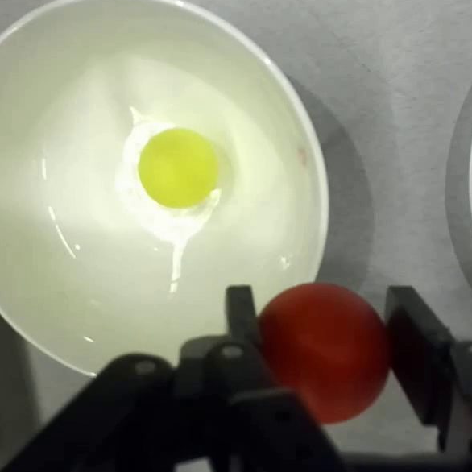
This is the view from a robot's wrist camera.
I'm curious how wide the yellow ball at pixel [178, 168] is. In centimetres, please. 4.0 cm
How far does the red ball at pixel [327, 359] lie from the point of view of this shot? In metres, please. 0.152 m
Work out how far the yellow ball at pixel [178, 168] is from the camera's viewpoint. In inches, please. 11.3 in
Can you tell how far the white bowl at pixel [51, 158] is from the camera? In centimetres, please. 32.2 cm
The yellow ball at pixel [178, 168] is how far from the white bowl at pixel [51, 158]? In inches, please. 3.1 in
